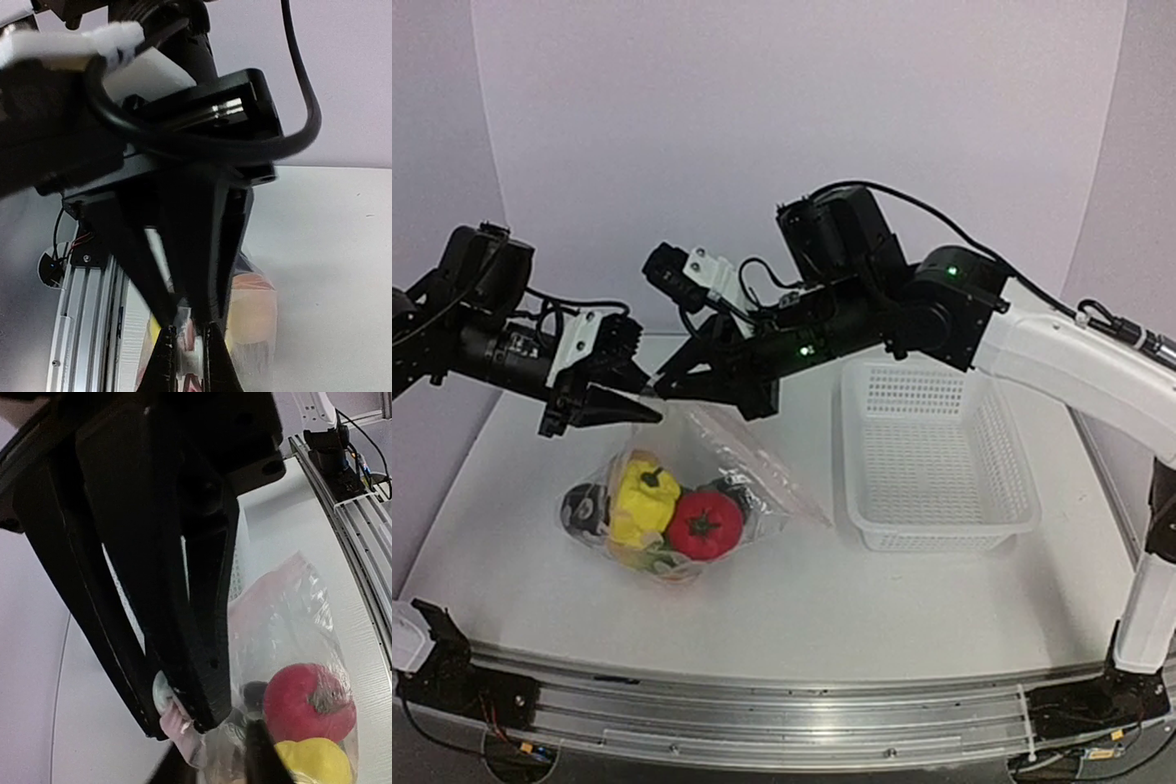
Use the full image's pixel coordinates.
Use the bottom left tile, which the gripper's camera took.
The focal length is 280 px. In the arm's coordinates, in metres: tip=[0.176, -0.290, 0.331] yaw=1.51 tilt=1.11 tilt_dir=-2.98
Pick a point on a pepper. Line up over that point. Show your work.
Pepper: at (315, 769)
Spot straight below the gripper: (221, 734)
Gap right in the image ≈ 0.020 m
Gap up in the image ≈ -0.020 m
Image right, in the arm's axes = (cos(yaw), sin(yaw)) = (cos(1.51), sin(1.51)) = (0.061, 0.998)
Image up, in the arm's axes = (-sin(yaw), cos(yaw)) = (-0.998, 0.061)
Move = gap right × image right + gap up × image up = 0.020 × (0.061, 0.998) + (-0.020) × (-0.998, 0.061) = (0.021, 0.019) m
New position = tip + move = (0.176, -0.290) + (0.021, 0.019) = (0.197, -0.271) m
Length of the move = √(0.021² + 0.019²) = 0.028 m
Lined up before moving (within 0.02 m)? 0.028 ≥ 0.02, so no
